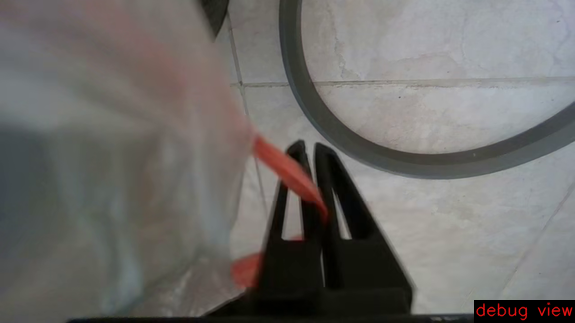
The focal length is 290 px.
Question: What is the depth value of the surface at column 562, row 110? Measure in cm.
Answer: 22.4

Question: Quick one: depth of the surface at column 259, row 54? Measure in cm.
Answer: 23.8

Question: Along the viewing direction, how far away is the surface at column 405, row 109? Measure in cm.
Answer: 24.6

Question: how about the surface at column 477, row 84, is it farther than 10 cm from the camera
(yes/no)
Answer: yes

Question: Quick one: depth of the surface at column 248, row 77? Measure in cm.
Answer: 25.2

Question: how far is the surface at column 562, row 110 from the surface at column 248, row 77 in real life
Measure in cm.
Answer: 25.3

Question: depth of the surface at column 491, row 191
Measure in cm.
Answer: 28.5

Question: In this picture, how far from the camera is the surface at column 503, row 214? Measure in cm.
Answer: 29.9

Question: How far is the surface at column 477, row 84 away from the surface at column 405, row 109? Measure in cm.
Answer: 5.4

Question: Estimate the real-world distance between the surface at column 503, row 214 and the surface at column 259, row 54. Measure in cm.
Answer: 29.5

